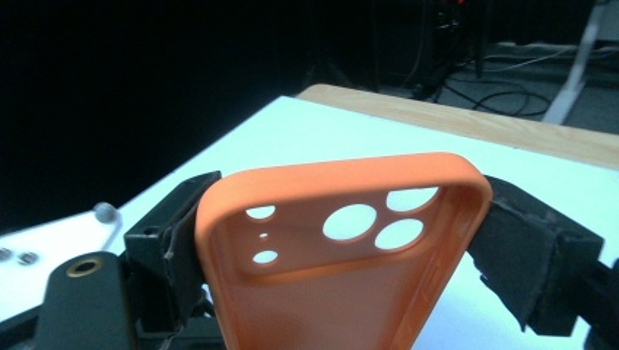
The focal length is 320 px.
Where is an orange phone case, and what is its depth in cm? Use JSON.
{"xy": [317, 289], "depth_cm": 10.0}
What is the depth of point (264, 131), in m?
0.52
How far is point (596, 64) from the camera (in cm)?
155.3
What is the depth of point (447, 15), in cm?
161.2
